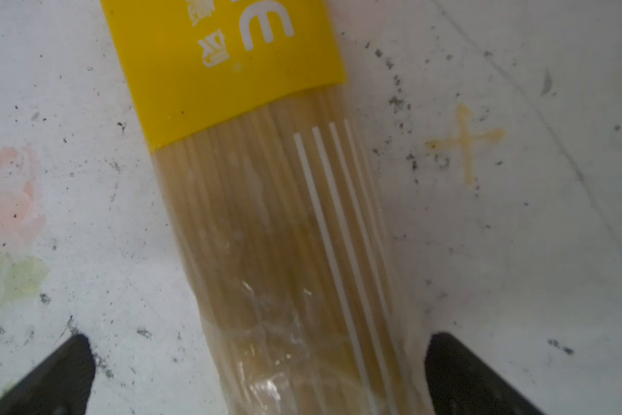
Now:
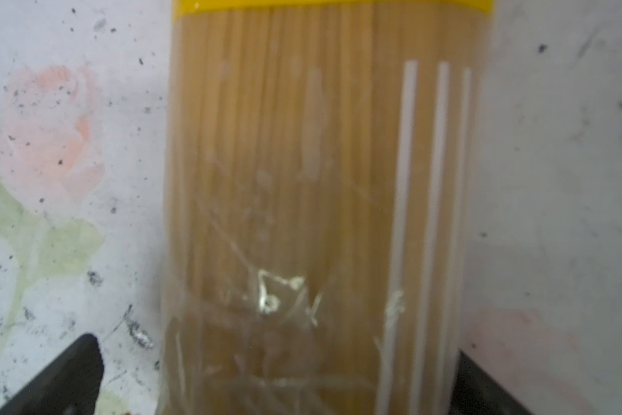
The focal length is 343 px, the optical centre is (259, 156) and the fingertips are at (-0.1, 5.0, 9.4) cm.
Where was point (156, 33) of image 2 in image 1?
[73, 119]
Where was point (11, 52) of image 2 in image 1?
out of view
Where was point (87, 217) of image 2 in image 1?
[36, 254]
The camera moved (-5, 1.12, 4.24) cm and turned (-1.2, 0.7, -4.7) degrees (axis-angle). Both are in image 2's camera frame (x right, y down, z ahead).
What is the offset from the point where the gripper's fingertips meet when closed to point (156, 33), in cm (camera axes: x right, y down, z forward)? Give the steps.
In image 1: (73, 119)
Lens distortion: small
Corrected for the turn = (73, 119) rotated by (1.2, -0.7, 4.7) degrees = (71, 96)
Disparity in x = 71 − 156 = -85 px
Pixels from centre = 71 − 259 = -188 px
Depth = (focal length × move right − pixels from centre × move ahead) ÷ disparity = (343 × (-5) − (-188) × 4.24) ÷ (-85) = (-1715 − (-797.12)) ÷ (-85) = -917.88 ÷ (-85) = 10.8 cm
Right of the camera ≈ -3.3 cm
Down from the camera ≈ -3.7 cm
From the fingertips = (right, down, depth) − fingertips = (-3.3, -3.7, 10.8) − (-0.1, 5.0, 9.4) = (-3.2, -8.7, 1.4) cm
If I closed now, would that point be between the fingertips? no
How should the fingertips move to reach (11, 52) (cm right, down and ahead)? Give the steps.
In image 1: out of view, so can't triangulate
Estimated depth ≈ 11.8 cm
Right of the camera ≈ -8.6 cm
Down from the camera ≈ -3.4 cm
From the fingertips = (right, down, depth) − fingertips = (-8.6, -3.4, 11.8) − (-0.1, 5.0, 9.4) = (-8.5, -8.4, 2.4) cm
If I closed now, would that point be between the fingertips? no
